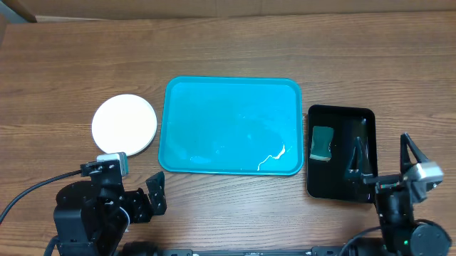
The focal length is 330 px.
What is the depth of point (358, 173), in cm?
55.9
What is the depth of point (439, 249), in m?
0.47
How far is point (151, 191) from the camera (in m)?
0.56
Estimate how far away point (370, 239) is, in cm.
70.4
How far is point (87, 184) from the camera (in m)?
0.46
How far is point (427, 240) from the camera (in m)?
0.47
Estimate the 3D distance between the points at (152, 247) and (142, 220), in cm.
16.7
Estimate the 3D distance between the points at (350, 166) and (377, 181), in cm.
6.3
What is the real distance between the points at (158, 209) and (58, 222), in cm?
18.5
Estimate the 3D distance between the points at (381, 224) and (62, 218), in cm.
51.1
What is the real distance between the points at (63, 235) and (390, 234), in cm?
51.1
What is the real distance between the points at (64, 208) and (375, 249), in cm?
60.3
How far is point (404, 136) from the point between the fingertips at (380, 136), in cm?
4.7
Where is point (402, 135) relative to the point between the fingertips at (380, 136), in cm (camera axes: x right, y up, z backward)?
4.6, 0.1, -0.8
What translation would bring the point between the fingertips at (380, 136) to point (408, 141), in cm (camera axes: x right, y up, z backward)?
4.8, -0.9, 0.9
